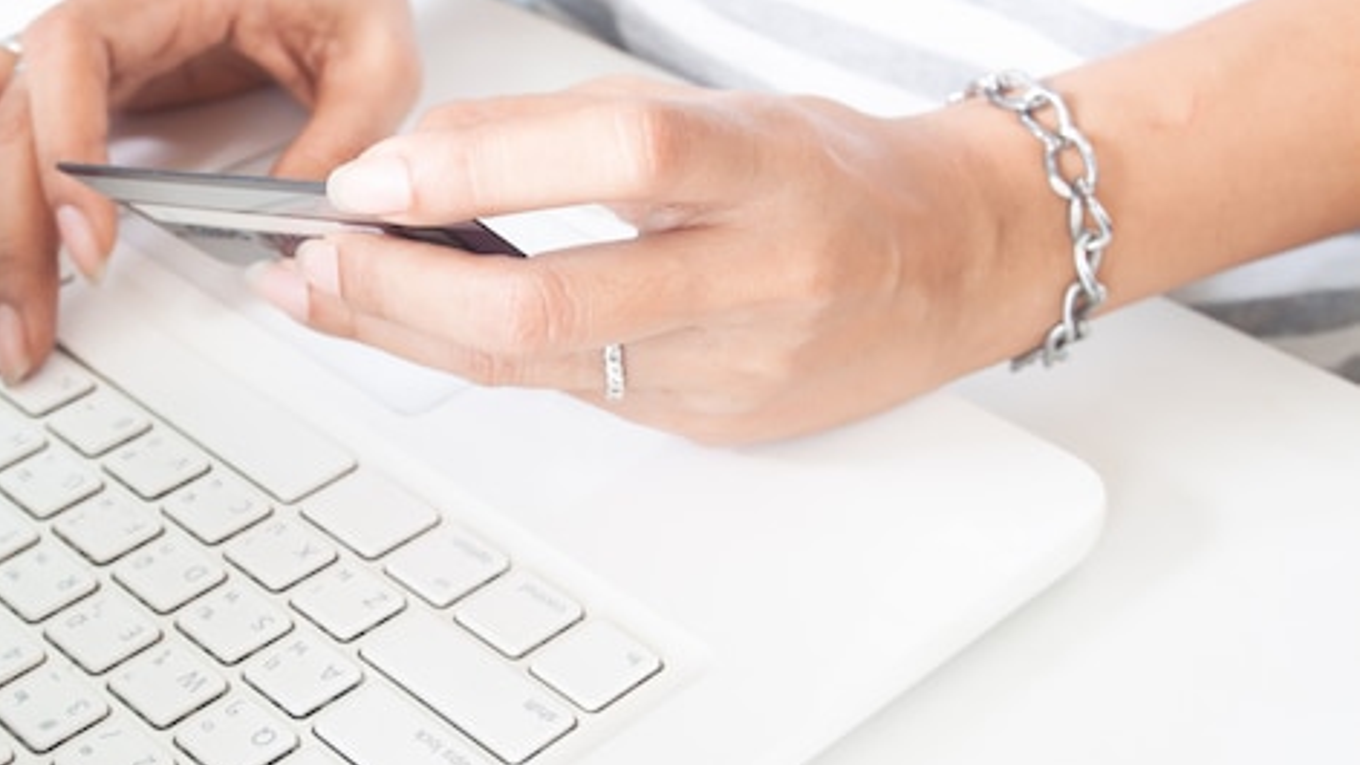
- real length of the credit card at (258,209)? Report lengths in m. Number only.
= 0.083
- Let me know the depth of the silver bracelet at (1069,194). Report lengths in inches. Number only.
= 24.7
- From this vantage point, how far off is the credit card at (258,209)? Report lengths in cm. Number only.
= 56.4
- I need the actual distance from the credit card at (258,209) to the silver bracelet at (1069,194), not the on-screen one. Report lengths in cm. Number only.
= 16.9
